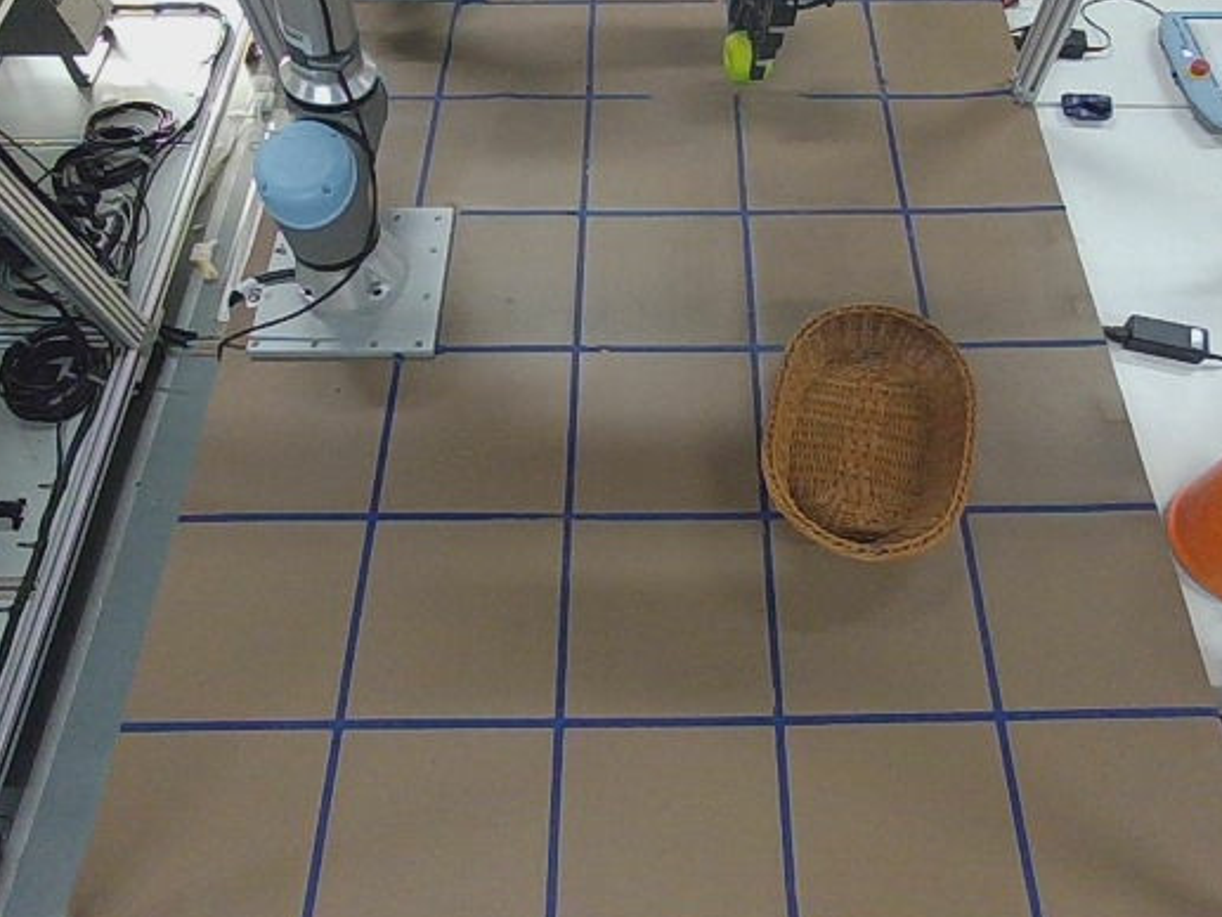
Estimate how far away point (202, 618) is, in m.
1.00
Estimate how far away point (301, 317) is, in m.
1.18
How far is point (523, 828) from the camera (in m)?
0.90
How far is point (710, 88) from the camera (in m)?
1.44
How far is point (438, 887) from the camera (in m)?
0.87
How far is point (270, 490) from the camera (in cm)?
108.3
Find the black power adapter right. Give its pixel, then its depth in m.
(1145, 334), 1.256 m
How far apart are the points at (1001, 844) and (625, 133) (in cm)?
108.1
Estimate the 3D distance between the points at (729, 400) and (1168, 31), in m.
1.13
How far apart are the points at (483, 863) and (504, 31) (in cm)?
126.0
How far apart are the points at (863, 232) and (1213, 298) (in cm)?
54.1
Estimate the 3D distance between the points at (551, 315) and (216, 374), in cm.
45.6
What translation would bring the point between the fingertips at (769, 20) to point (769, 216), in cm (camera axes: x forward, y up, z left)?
29.3, -16.7, -3.7
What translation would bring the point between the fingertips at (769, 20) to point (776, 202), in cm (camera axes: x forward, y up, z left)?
30.6, -14.3, -4.9
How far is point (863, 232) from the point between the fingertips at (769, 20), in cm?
37.8
